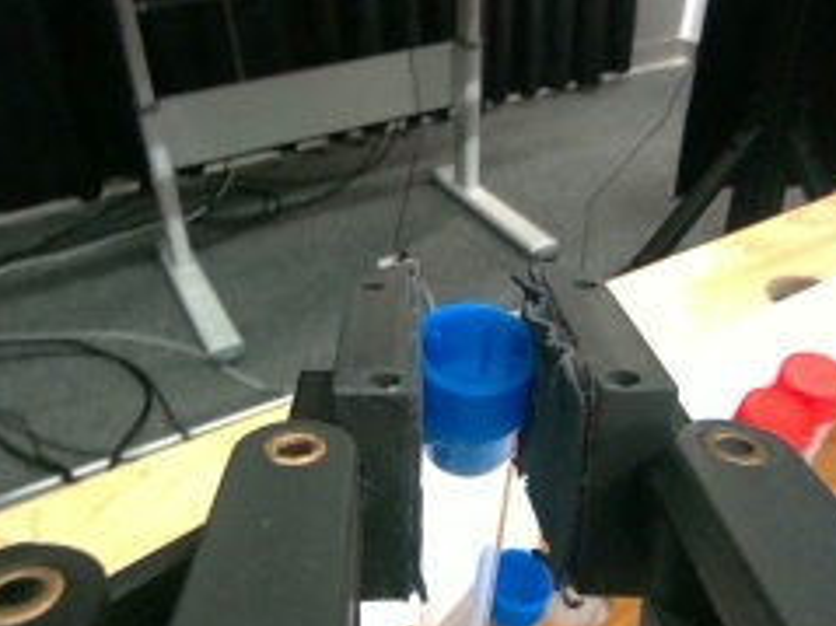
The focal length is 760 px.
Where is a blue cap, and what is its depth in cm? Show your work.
Location: (473, 365)
Endpoints: (477, 302), (477, 473)
Apparent size = 473 - 302 = 171 px
Real size ≈ 2.2 cm
Distance from the camera = focal length * real size / apparent size = 760 * 2.2 / 171 = 9.8 cm
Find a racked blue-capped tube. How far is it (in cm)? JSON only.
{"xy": [515, 585], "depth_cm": 17.5}
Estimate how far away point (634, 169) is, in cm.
205.6
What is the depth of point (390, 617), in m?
0.239
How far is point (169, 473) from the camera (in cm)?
39.9
